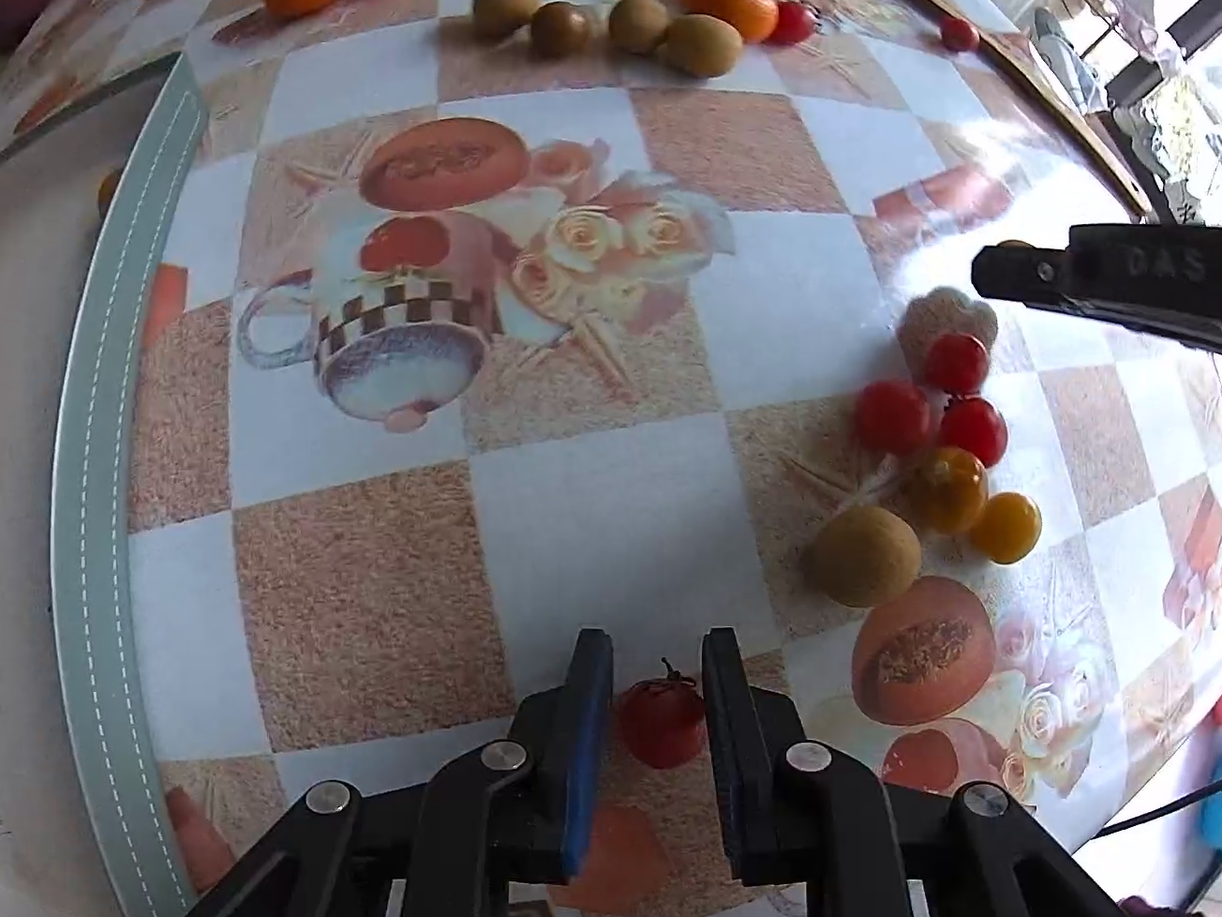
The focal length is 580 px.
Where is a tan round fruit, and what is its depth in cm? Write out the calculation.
Location: (862, 556)
Edges: (833, 600), (895, 515)
Span in pixels = √((895 − 833)² + (600 − 515)²) = 105 px
Actual span ≈ 2.5 cm
Distance from the camera = focal length × actual span ÷ span in pixels = 580 × 2.5 ÷ 105 = 13.8 cm
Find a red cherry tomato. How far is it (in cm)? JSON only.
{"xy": [663, 722], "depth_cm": 11.3}
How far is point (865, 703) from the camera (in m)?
0.140
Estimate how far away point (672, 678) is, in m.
0.125
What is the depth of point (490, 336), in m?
0.139
